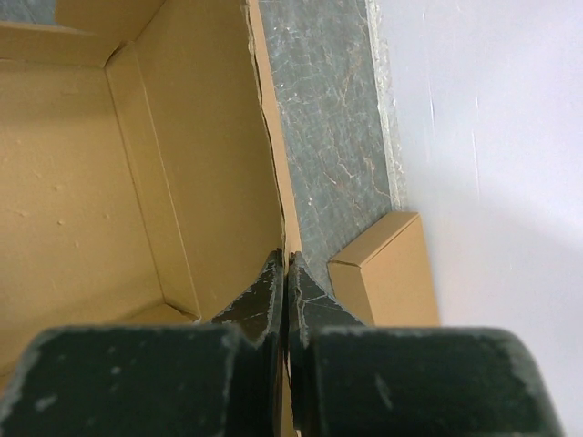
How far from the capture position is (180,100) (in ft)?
0.78

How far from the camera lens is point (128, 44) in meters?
0.28

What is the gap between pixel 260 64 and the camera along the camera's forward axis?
14.4 cm

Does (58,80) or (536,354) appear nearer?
(58,80)

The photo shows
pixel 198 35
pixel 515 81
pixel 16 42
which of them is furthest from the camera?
pixel 515 81

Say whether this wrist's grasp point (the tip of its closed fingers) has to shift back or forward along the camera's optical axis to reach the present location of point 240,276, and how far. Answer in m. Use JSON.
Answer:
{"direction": "forward", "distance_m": 0.092}

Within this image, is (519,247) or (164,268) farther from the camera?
(519,247)

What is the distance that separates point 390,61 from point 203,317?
0.51 meters

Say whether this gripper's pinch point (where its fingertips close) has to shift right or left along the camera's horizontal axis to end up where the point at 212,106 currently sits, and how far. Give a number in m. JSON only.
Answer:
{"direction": "left", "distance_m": 0.045}

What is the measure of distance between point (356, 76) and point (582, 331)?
52.4 cm

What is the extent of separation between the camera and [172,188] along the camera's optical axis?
0.932 feet

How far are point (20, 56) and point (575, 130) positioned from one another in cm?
60.8

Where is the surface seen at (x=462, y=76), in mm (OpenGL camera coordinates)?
(256, 215, -528)

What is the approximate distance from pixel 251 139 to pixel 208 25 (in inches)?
2.62

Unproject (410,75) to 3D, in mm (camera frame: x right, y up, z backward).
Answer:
(195, 238, -581)

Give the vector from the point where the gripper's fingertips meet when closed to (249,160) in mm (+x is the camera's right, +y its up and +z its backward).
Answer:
(-21, 49, -45)

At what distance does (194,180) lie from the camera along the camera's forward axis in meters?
0.25

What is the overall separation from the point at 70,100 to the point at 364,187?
44.2 cm

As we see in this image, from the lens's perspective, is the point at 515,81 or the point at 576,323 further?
the point at 576,323

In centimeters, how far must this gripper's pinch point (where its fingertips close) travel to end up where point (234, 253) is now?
9.5

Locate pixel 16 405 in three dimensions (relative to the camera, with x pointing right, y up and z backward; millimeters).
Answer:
(-23, -16, -30)

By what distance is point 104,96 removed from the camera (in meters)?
0.32

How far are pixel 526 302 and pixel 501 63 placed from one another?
1.221 feet

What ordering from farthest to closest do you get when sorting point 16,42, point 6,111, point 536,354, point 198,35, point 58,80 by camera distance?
point 536,354 → point 58,80 → point 6,111 → point 16,42 → point 198,35

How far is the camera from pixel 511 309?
59.1cm

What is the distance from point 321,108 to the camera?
52.9 cm

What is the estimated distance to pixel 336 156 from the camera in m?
0.56
